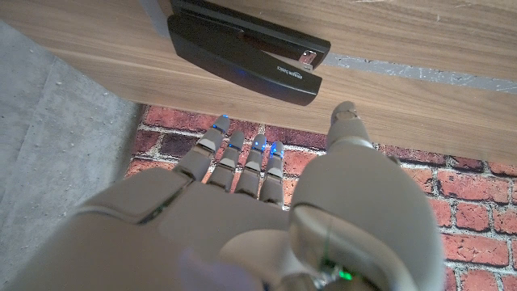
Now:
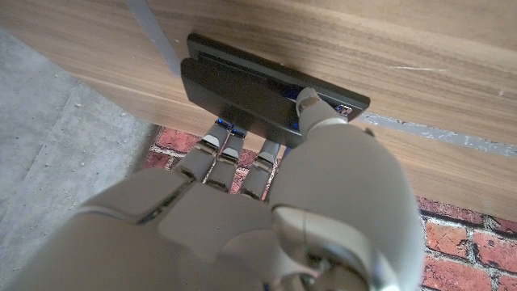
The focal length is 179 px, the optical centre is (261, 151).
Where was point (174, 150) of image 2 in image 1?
[163, 127]
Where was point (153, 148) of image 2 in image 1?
[141, 127]
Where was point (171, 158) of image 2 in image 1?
[161, 134]
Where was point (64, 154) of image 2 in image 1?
[52, 134]
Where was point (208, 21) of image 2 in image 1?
out of view
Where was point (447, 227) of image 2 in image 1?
[417, 170]
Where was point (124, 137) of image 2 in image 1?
[110, 118]
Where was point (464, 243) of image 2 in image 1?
[430, 181]
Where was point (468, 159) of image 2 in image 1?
[425, 94]
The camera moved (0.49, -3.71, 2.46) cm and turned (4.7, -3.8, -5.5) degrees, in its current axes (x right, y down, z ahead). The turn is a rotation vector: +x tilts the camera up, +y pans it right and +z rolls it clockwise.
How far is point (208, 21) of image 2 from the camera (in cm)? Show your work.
In image 1: out of view, so can't triangulate
Depth ≈ 12.2 cm
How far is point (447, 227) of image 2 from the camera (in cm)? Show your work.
In image 1: (417, 170)
Lens distortion: small, but non-square pixels can throw off triangulation
Depth ≈ 39.2 cm
